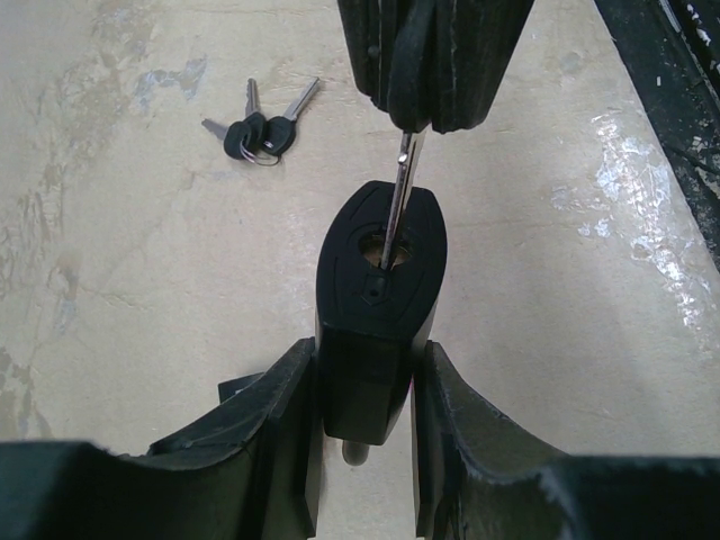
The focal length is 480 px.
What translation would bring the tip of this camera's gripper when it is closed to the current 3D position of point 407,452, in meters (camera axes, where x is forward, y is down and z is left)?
(0.078, 0.061, -0.019)

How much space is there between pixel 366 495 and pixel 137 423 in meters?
0.14

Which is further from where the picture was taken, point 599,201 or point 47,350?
point 47,350

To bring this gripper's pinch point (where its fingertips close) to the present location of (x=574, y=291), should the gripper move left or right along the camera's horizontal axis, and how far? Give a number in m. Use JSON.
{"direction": "right", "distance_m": 0.097}

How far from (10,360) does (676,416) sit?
380mm

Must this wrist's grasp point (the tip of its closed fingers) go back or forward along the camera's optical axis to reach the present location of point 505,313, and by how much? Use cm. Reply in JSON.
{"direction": "forward", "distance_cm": 7.9}

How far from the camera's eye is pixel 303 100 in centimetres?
29.4

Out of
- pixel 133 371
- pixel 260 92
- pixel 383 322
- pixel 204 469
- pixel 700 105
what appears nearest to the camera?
pixel 204 469

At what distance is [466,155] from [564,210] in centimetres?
5.9

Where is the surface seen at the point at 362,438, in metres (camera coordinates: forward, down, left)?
(0.126, 0.044, -0.001)

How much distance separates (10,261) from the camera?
34.7 cm

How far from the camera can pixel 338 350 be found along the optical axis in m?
0.10

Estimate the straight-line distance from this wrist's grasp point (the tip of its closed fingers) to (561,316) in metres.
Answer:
0.12

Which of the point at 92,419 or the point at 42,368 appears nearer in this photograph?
the point at 92,419

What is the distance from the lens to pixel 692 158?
22.9 cm

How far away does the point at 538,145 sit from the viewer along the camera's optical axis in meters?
0.24

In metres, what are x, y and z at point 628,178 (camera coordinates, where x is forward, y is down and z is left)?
(0.223, -0.044, -0.129)

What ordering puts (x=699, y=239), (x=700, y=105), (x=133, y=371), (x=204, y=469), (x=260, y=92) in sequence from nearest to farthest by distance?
(x=204, y=469), (x=699, y=239), (x=700, y=105), (x=133, y=371), (x=260, y=92)

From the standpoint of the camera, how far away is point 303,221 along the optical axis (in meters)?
0.28

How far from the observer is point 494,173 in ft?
0.81

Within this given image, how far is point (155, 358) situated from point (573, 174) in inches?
9.83

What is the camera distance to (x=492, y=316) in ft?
0.75

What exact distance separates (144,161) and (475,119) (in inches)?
11.72

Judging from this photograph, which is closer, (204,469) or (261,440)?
(204,469)

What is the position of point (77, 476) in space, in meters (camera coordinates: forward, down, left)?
(0.036, 0.015, 0.020)

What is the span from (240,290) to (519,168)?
0.545 feet

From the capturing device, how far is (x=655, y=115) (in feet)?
0.79
